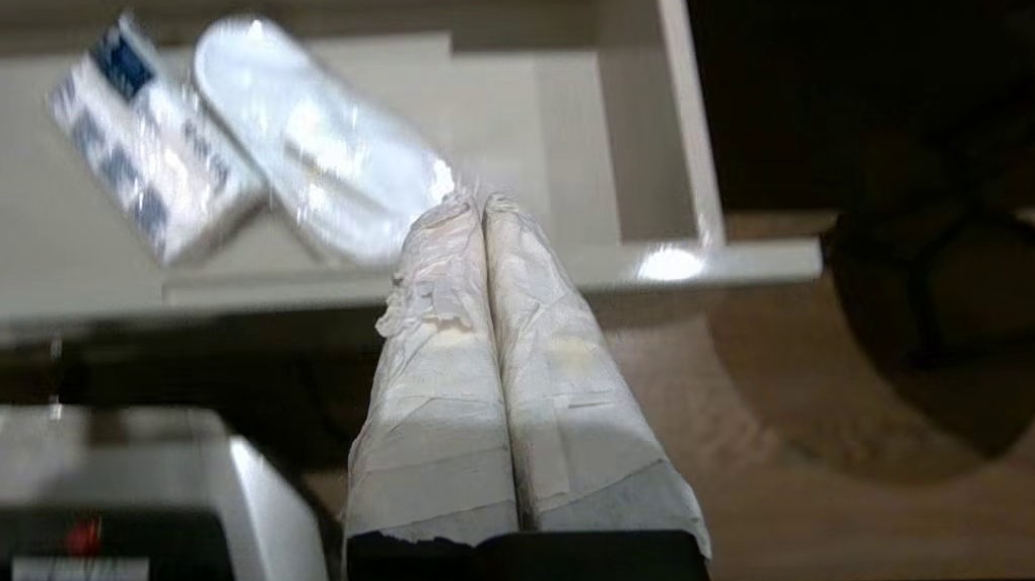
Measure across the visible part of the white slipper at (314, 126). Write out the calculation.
Physical size ~ 9.7 cm
Edge pixels: (269, 183), (347, 87)
Size in the image = sqrt((347 - 269)**2 + (183 - 87)**2) = 124 px
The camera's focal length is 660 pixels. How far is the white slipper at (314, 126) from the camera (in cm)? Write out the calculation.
Distance = focal length * physical size / size in the image = 660 * 9.7 / 124 = 51.6 cm
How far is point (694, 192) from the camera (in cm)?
37.9
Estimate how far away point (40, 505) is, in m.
0.638
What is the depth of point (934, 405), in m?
0.910
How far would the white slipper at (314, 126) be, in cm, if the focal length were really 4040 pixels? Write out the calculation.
Distance = focal length * physical size / size in the image = 4040 * 9.7 / 124 = 316.0 cm
